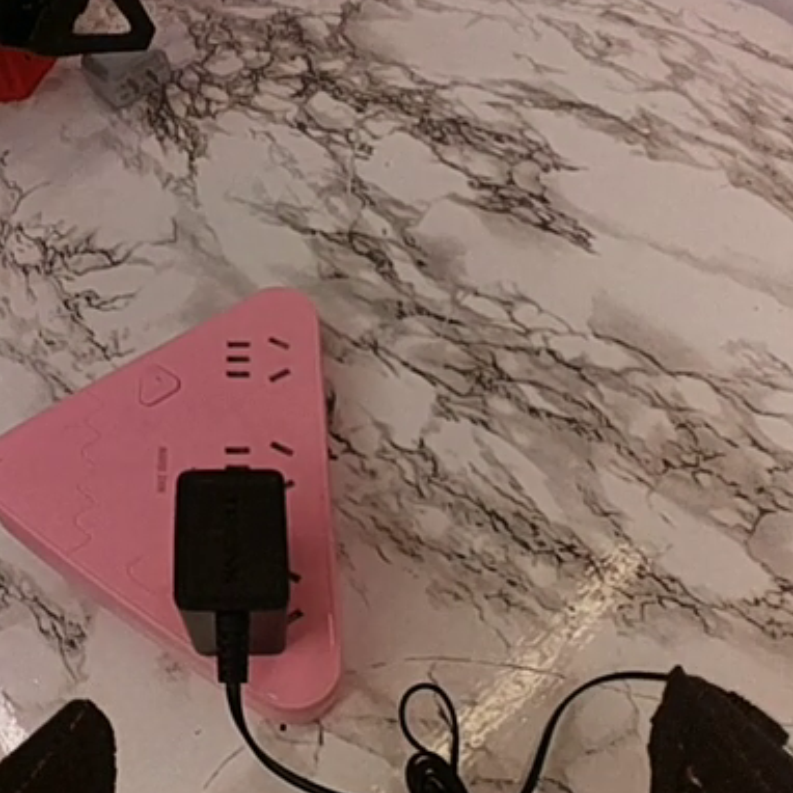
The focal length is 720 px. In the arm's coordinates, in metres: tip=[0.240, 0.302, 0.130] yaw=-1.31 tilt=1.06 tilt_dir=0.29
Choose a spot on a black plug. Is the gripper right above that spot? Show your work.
Black plug: pixel (231, 536)
Going straight down, the gripper lands at: (396, 780)
Offset right in the image: about -0.034 m
Offset up in the image: about 0.050 m
Image right, in the arm's axes = (cos(yaw), sin(yaw)) = (cos(-1.31), sin(-1.31)) = (0.258, -0.966)
Image up, in the arm's axes = (-sin(yaw), cos(yaw)) = (0.966, 0.258)
Move = offset right * image right + offset up * image up = -0.034 * (0.258, -0.966) + 0.050 * (0.966, 0.258) = (0.040, 0.046) m
New position = tip + move = (0.240, 0.302) + (0.040, 0.046) = (0.280, 0.348) m
Length of the move = sqrt(0.040^2 + 0.046^2) = 0.061 m
Lined up (within 0.02 m)? 0.061 >= 0.02, so no
